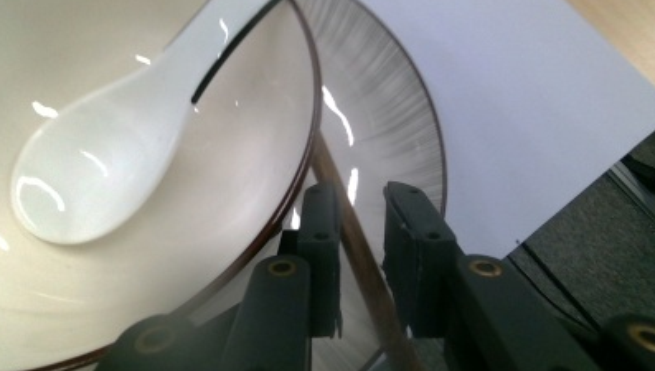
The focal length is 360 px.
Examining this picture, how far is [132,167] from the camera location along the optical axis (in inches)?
4.23

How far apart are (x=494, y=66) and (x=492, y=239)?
0.304ft

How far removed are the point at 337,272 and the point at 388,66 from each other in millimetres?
98

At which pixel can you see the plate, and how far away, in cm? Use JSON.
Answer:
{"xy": [393, 116], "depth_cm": 14.2}

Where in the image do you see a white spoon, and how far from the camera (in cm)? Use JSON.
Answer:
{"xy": [121, 149], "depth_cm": 10.8}

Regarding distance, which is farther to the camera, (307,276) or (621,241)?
(621,241)

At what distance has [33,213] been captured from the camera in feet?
0.355

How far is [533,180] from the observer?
167 millimetres

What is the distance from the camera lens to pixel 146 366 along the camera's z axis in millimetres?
51

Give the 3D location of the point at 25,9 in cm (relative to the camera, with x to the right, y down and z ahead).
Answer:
(-8.4, -4.9, 10.1)

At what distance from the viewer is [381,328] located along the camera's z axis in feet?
0.294

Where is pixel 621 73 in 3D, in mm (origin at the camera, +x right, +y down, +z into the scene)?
(162, -62, 196)

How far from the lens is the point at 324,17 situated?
149 mm

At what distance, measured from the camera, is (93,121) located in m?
0.109

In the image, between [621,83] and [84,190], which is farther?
[621,83]

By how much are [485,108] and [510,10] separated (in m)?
0.069

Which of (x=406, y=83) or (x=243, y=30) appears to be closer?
(x=243, y=30)

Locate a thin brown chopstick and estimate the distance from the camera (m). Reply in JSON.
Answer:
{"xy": [355, 246], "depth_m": 0.097}

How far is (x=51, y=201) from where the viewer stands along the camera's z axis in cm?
10.9

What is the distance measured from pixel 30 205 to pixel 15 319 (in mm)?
33
